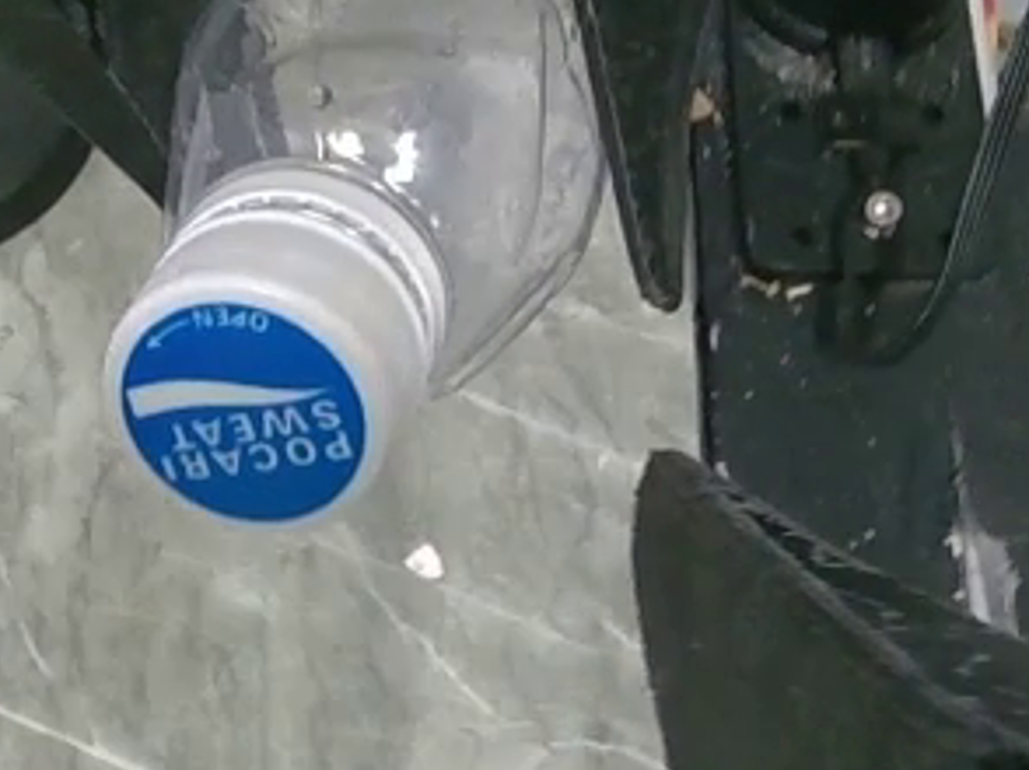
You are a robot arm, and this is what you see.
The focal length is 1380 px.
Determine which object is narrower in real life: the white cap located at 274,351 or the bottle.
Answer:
the white cap
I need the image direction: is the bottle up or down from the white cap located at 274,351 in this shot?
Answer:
up
